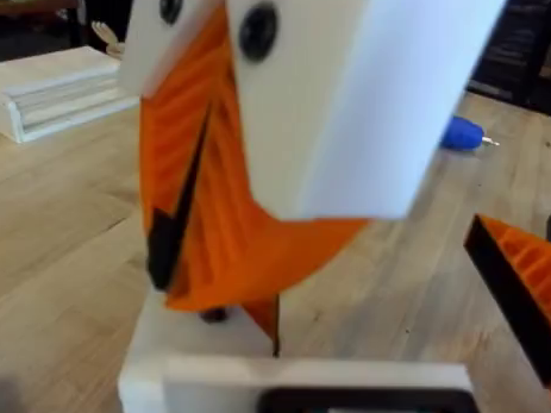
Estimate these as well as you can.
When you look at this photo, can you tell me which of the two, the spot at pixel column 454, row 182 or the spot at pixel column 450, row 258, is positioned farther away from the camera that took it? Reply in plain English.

That's the spot at pixel column 454, row 182.

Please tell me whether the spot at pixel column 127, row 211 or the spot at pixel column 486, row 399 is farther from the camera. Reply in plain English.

That's the spot at pixel column 127, row 211.

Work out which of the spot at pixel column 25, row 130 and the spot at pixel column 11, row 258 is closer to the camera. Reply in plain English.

Going with the spot at pixel column 11, row 258.

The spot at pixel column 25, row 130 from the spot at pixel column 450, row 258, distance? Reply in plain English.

Straight line: 51.3 cm.

